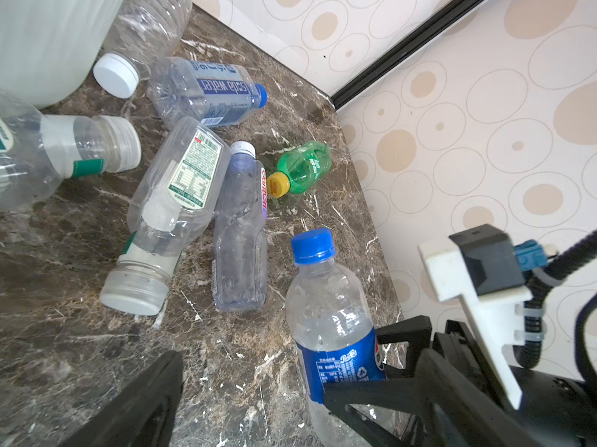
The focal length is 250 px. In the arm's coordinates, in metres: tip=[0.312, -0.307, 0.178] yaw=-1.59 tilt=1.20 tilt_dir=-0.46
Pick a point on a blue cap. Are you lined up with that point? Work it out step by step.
Blue cap: at (312, 244)
Where the gripper would land if it went straight down: (131, 376)
Offset right in the image ≈ 0.041 m
Offset up in the image ≈ 0.071 m
Image right, in the arm's axes = (cos(yaw), sin(yaw)) = (cos(-1.59), sin(-1.59)) = (-0.019, -1.000)
Image up, in the arm's axes = (-sin(yaw), cos(yaw)) = (1.000, -0.019)
Move = offset right × image right + offset up × image up = 0.041 × (-0.019, -1.000) + 0.071 × (1.000, -0.019) = (0.070, -0.042) m
Target = tip + move = (0.312, -0.307) + (0.070, -0.042) = (0.382, -0.349) m
Length of the move = √(0.070² + (-0.042)²) = 0.082 m
Lined up (within 0.02 m)? 0.082 ≥ 0.02, so no
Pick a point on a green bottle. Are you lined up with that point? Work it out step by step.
Green bottle: at (305, 163)
Where the gripper would land if it went straight down: (131, 376)
Offset right in the image ≈ 0.134 m
Offset up in the image ≈ 0.256 m
Image right, in the arm's axes = (cos(yaw), sin(yaw)) = (cos(-1.59), sin(-1.59)) = (-0.019, -1.000)
Image up, in the arm's axes = (-sin(yaw), cos(yaw)) = (1.000, -0.019)
Move = offset right × image right + offset up × image up = 0.134 × (-0.019, -1.000) + 0.256 × (1.000, -0.019) = (0.253, -0.139) m
Target = tip + move = (0.312, -0.307) + (0.253, -0.139) = (0.565, -0.446) m
Length of the move = √(0.253² + (-0.139)²) = 0.289 m
Lined up (within 0.02 m)? 0.289 ≥ 0.02, so no
